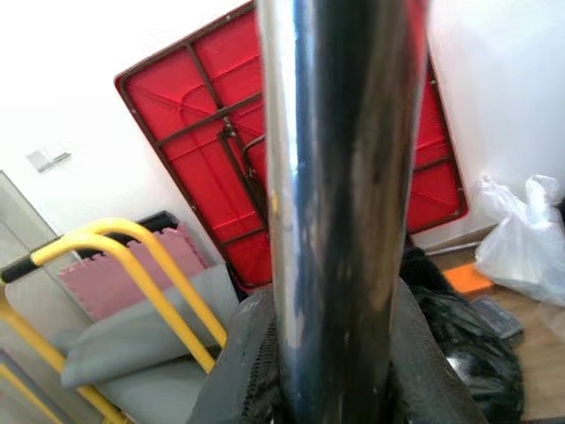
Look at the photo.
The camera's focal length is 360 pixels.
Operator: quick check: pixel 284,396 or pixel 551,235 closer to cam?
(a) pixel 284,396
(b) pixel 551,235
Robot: (a)
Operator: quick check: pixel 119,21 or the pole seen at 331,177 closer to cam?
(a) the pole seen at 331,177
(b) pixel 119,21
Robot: (a)
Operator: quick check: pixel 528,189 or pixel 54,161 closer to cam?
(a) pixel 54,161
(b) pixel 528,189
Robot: (b)
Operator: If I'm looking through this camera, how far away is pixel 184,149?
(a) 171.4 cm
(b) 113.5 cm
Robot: (b)
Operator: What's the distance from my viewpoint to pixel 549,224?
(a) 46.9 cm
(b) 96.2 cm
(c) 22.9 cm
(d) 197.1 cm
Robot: (b)
